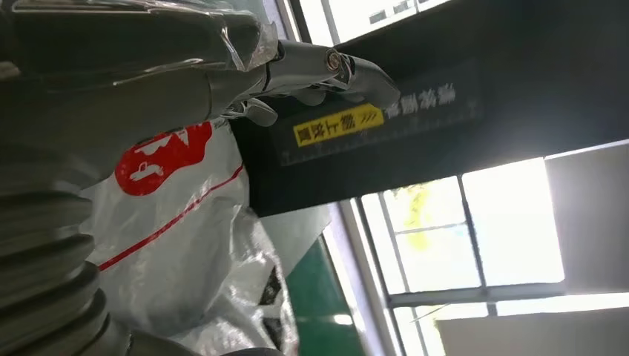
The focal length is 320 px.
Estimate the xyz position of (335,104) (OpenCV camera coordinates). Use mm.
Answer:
(21, -74, 315)

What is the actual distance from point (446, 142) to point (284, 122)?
0.160m

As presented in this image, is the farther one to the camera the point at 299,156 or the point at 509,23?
the point at 299,156

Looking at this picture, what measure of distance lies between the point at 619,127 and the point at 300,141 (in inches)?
10.41

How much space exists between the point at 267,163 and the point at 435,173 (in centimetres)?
17.6

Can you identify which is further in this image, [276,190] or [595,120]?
[276,190]

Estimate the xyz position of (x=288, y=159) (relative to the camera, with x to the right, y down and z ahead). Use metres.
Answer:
(-0.028, -0.022, 0.348)

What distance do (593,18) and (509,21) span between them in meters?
0.053

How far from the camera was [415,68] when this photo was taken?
282 millimetres

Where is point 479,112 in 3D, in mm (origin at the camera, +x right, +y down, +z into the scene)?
(141, -58, 273)

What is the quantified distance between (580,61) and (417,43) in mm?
122

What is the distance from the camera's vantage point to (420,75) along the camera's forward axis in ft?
0.924

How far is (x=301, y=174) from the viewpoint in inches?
13.68

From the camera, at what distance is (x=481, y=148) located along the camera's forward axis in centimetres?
27.8

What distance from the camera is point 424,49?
276 millimetres

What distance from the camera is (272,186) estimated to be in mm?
364

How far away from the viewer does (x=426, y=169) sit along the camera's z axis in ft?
0.983

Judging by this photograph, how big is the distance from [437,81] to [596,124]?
12.4 centimetres

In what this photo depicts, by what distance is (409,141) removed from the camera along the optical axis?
29.9 cm

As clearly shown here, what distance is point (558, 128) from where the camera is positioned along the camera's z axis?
25.5 cm
